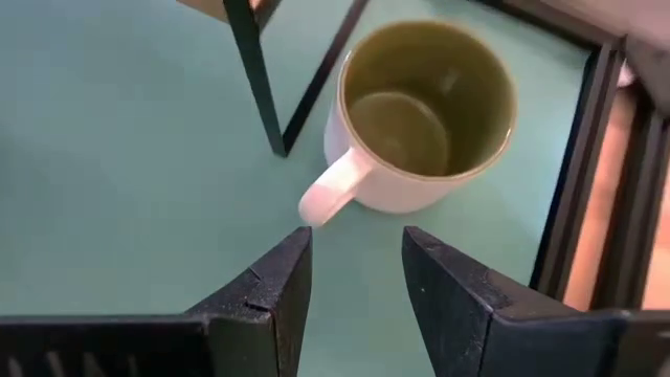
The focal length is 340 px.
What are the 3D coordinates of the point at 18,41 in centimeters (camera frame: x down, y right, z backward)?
(-11.6, -24.8, -26.4)

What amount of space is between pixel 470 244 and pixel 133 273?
24.3 centimetres

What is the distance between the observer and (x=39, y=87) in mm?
258

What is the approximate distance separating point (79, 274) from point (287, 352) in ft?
0.77

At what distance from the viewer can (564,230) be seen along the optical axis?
0.26 meters

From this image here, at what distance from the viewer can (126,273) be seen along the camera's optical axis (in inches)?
9.23

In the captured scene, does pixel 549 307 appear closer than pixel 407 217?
Yes

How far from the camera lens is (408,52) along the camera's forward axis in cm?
21.7

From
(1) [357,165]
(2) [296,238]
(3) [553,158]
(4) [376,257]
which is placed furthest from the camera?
(3) [553,158]

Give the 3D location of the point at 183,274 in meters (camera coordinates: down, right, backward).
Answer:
(0.060, -0.106, -0.237)

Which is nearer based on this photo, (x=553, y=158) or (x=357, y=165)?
(x=357, y=165)

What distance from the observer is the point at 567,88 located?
291 millimetres

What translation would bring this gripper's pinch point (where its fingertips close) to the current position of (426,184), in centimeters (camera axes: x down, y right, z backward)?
(-2.1, 3.9, -7.5)

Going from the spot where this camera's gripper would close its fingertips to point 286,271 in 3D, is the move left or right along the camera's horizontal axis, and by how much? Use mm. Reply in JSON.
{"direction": "left", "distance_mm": 21}

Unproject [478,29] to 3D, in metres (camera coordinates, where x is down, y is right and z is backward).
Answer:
(-0.141, 0.127, -0.298)

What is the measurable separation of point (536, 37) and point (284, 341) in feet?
1.13

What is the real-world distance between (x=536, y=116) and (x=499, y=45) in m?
0.07

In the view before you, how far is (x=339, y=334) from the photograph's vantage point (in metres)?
0.23

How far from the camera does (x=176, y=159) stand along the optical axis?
0.25 metres

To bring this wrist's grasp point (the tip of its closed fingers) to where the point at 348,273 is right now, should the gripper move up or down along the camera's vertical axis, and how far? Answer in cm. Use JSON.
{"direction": "down", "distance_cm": 4.2}

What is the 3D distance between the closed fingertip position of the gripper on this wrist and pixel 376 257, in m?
0.14

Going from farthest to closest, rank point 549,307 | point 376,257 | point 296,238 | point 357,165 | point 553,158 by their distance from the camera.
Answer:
point 553,158, point 376,257, point 357,165, point 296,238, point 549,307

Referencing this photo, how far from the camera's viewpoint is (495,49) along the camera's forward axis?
11.61 inches

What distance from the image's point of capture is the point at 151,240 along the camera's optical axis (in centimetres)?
24.1

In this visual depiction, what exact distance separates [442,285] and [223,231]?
0.644 feet

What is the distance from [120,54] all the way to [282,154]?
15.4 centimetres

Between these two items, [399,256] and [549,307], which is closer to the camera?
[549,307]
